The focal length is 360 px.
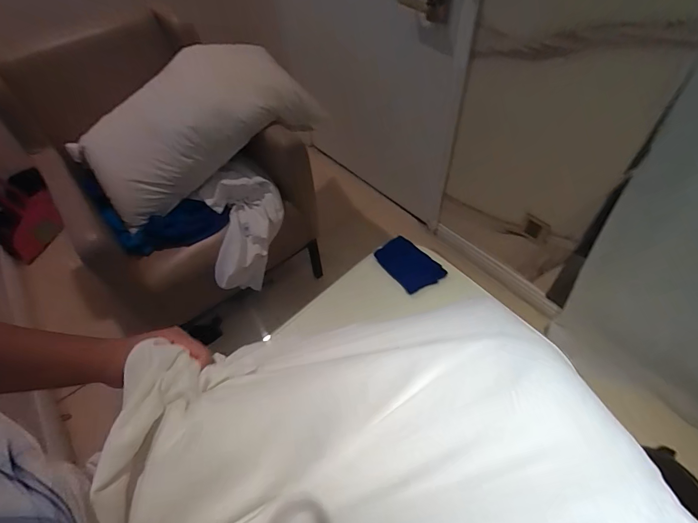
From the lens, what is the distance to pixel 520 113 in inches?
46.76

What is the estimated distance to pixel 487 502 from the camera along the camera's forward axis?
34.0cm

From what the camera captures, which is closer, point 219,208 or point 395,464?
point 395,464

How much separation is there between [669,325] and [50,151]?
1820 mm

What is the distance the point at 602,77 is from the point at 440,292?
780mm

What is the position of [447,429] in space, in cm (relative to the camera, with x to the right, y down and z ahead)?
(9.8, 16.7, 36.3)

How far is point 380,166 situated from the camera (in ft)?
5.401

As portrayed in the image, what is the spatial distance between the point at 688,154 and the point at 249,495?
3.512 feet

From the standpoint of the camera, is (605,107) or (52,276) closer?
(605,107)

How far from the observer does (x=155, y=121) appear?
1121 mm

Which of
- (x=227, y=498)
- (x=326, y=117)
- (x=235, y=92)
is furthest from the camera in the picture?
(x=326, y=117)

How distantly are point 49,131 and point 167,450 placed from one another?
4.185 feet

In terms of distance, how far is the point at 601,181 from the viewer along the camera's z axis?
46.79 inches

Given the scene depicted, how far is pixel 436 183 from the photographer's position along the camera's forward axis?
1.636 m

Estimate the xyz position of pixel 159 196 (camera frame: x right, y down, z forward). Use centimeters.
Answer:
(-55.5, -19.0, 106.7)

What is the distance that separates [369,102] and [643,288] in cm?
104.8

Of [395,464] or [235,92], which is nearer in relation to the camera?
[395,464]

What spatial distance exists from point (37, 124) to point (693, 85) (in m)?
1.670

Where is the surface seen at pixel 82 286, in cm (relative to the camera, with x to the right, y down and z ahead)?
(-121.2, 11.3, 165.3)

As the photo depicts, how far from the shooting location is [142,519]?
25.8 cm

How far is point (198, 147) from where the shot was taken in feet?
3.525

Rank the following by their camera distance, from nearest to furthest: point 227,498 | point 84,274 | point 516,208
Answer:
point 227,498 < point 516,208 < point 84,274

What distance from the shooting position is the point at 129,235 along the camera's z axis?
41.73 inches
